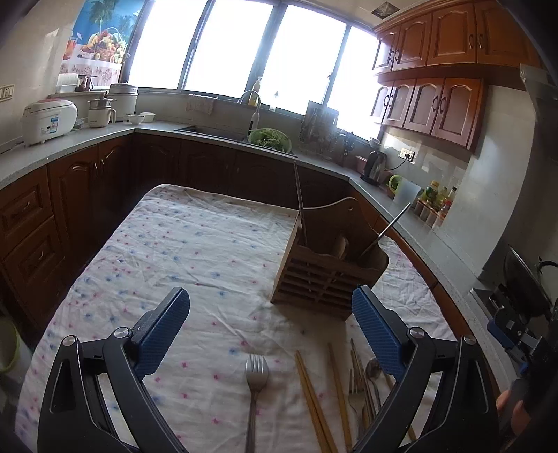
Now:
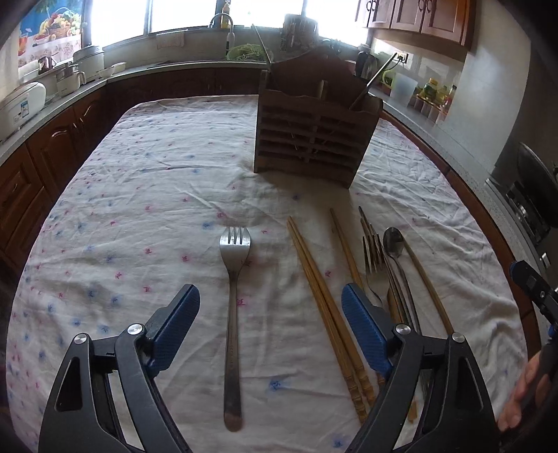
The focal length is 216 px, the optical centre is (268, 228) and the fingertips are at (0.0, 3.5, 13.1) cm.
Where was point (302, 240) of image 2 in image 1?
[305, 369]
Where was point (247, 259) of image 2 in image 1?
[265, 384]
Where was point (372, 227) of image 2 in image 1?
[359, 357]
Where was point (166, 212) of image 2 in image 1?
[198, 332]
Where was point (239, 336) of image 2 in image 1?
[255, 434]
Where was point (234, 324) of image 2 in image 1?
[253, 426]
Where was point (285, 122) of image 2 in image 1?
[306, 272]
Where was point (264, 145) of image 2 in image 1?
[284, 285]
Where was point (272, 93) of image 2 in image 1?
[301, 249]
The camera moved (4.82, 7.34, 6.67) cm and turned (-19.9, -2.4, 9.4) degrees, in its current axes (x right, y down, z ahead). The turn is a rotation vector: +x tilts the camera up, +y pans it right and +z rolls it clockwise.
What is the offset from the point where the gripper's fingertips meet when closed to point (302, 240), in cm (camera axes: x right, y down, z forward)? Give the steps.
Same point in image 1: (305, 369)
Lens distortion: too large to triangulate
Depth by eye: about 21.9 cm
Right of the camera = (x - centre x) * depth / focal length = (302 - 268) * 21.9 / 216 = 3.4 cm
Down from the camera = (y - centre y) * depth / focal length = (240 - 228) * 21.9 / 216 = 1.2 cm
Offset = (right, down, depth) - fingertips = (3.4, 1.2, 21.9) - (0.0, 3.5, 13.1) = (3.4, -2.3, 8.8) cm
If I closed now, would that point be between the fingertips? no
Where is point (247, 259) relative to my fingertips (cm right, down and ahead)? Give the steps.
Same point in image 1: (265, 384)
Lens distortion: too large to triangulate
Depth by eye: about 19.6 cm
Right of the camera = (x - centre x) * depth / focal length = (247 - 268) * 19.6 / 216 = -1.9 cm
Down from the camera = (y - centre y) * depth / focal length = (259 - 228) * 19.6 / 216 = 2.8 cm
Offset = (right, down, depth) - fingertips = (-1.9, 2.8, 19.6) - (0.0, 3.5, 13.1) = (-1.9, -0.7, 6.5) cm
If I closed now, would that point be between the fingertips? no
